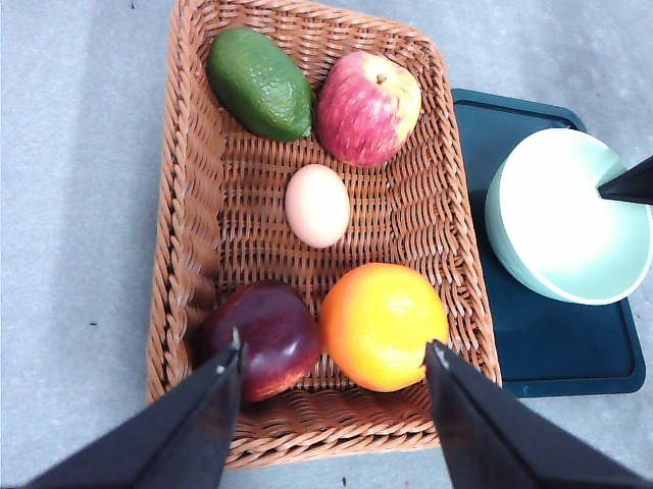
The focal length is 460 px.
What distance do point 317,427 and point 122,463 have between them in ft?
0.590

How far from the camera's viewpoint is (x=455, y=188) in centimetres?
32.0

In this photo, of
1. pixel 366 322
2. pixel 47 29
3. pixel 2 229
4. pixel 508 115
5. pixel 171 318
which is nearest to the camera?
pixel 171 318

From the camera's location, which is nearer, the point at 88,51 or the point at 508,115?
the point at 88,51

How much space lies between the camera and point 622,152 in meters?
0.488

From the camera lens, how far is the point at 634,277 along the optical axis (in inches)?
14.19

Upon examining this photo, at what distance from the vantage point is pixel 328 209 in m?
0.297

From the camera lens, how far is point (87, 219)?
29.9cm

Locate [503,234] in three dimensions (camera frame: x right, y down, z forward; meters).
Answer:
(0.121, -0.007, 0.342)

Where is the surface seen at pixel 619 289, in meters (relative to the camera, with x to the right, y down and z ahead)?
(0.213, 0.035, 0.354)

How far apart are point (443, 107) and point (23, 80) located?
29.2 cm

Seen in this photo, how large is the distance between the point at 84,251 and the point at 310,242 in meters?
0.141

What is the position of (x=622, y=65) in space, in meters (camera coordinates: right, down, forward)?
(0.328, -0.207, 0.539)

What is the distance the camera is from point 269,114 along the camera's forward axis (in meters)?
0.308

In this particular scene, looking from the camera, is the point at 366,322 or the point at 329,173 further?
the point at 329,173

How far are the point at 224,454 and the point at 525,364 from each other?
0.311 metres

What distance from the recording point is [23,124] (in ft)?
1.005

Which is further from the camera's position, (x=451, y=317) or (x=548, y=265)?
(x=548, y=265)

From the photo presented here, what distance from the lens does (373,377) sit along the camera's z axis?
0.262m

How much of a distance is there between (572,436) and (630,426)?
1.218ft

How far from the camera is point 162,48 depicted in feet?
1.172

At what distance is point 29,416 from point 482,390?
26.3 cm

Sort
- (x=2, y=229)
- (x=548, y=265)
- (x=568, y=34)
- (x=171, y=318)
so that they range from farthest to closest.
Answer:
1. (x=568, y=34)
2. (x=548, y=265)
3. (x=2, y=229)
4. (x=171, y=318)
